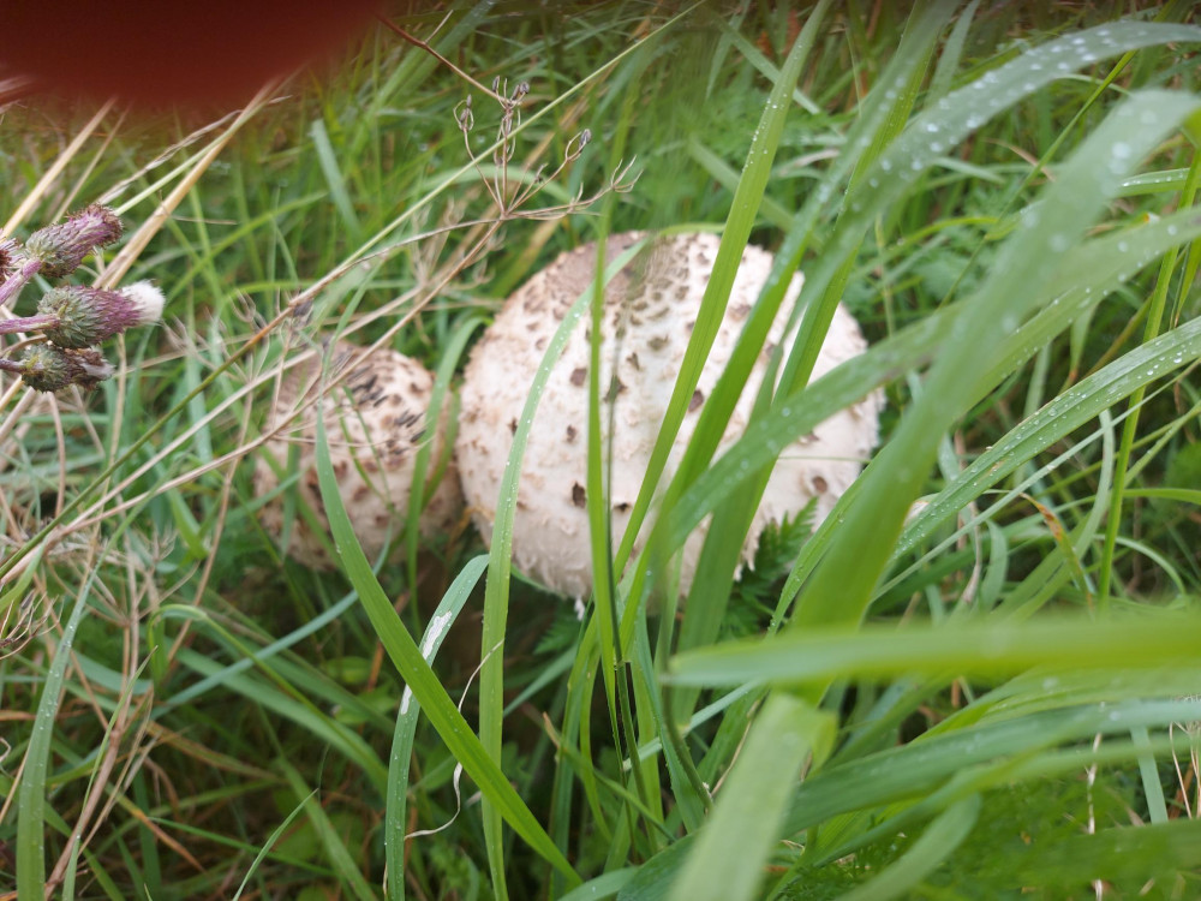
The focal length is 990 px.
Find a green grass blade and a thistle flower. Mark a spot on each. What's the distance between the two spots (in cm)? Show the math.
Green grass blade: at (425, 674), depth ≈ 19.5 cm
Thistle flower: at (97, 312), depth ≈ 19.1 cm
Gap in the image plane ≈ 9.5 cm
Depth gap = 19.5 − 19.1 = 0.4 cm
Total distance = √(gap in the image plane² + depth gap²) = √(9.5² + 0.4²) = 9.5 cm
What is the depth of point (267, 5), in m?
0.21
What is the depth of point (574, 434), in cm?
27.7
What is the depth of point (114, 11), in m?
0.21
